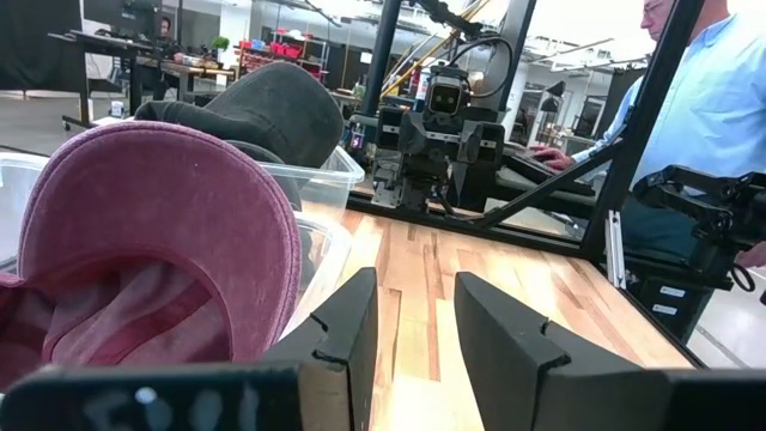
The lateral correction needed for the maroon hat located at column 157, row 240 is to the left.
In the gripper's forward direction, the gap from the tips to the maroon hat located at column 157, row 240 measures 9 centimetres.
